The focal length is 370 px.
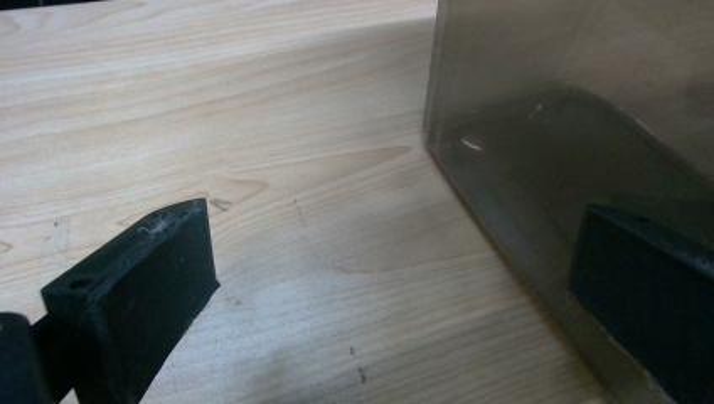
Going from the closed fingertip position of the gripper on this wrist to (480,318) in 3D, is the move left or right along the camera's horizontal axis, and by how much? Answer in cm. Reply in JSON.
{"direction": "right", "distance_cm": 3.6}

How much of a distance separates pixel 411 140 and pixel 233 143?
9.0cm

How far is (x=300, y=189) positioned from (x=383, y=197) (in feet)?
0.124

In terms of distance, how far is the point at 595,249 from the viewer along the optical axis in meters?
0.078

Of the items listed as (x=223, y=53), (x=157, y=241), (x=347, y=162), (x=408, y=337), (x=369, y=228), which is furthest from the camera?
(x=223, y=53)

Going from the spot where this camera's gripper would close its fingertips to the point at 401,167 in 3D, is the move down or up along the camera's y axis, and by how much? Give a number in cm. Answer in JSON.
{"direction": "up", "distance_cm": 2.4}

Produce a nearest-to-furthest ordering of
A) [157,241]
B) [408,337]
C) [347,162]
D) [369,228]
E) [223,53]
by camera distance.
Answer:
[157,241] → [408,337] → [369,228] → [347,162] → [223,53]

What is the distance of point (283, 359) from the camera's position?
4.85 inches

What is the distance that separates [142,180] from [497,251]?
0.160 metres

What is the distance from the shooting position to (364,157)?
7.12 inches

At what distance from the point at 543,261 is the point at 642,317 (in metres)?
0.060

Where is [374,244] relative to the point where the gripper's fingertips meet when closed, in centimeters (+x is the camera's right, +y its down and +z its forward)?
(-0.2, 1.0, 3.8)

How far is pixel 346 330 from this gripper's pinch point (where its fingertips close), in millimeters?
44

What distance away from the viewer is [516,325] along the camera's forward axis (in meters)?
0.134

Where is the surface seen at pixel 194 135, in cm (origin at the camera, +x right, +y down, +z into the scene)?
(-8.2, -3.4, 18.4)

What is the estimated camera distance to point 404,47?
0.791 ft

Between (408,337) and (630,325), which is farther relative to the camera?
(408,337)

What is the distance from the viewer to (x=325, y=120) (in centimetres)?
19.6

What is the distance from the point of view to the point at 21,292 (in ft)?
0.436

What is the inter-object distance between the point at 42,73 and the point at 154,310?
0.223m

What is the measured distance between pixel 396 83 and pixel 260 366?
16.8cm

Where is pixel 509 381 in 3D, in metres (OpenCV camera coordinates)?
(0.051, 0.060, 0.123)

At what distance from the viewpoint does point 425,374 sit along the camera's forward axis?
12.3 centimetres

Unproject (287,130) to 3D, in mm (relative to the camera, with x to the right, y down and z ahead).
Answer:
(-36, -37, 190)

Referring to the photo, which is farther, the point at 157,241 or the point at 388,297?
the point at 388,297

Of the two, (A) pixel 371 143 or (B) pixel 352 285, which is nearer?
(B) pixel 352 285

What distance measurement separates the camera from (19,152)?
172 millimetres
